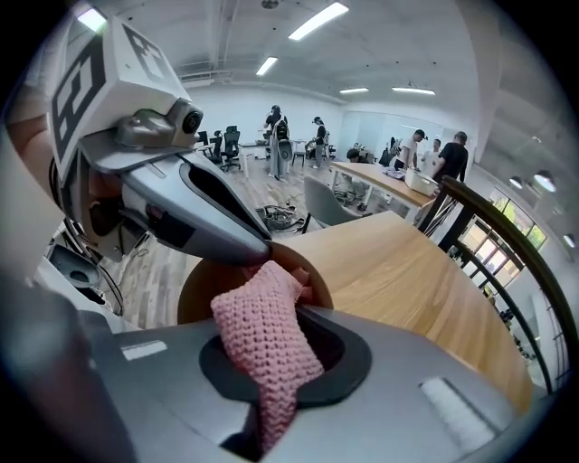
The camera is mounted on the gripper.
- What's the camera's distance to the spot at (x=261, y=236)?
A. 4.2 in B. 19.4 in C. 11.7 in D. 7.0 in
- A
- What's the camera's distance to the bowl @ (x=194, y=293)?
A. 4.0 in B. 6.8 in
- A
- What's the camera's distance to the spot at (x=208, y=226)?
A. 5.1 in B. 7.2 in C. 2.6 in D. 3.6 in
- C
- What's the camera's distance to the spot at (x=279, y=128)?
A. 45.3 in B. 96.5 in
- B
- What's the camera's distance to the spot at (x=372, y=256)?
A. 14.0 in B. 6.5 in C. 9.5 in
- A
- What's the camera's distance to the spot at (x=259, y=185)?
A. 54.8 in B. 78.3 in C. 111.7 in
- C
